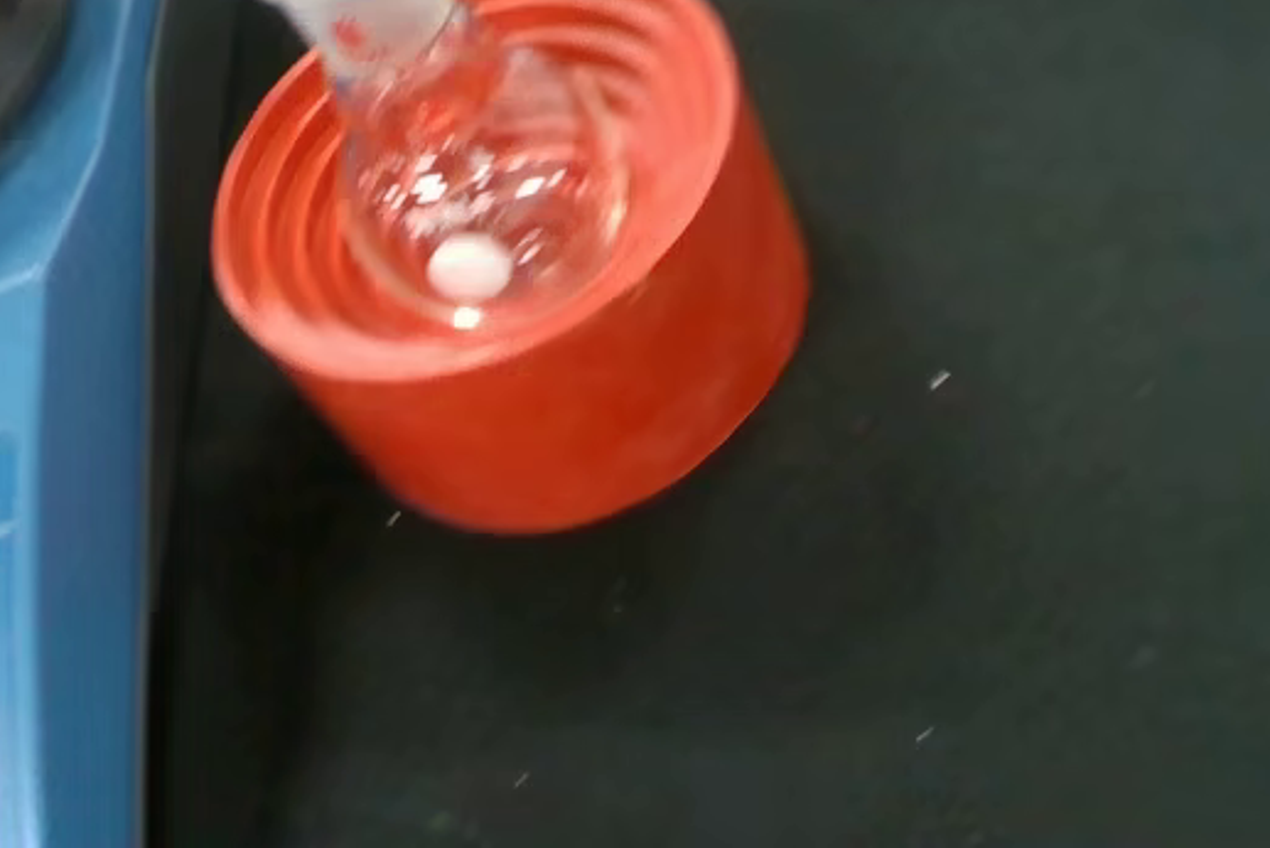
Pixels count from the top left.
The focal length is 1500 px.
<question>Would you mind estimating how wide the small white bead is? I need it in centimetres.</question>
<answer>1.3</answer>
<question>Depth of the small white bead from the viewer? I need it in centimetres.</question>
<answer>23.7</answer>
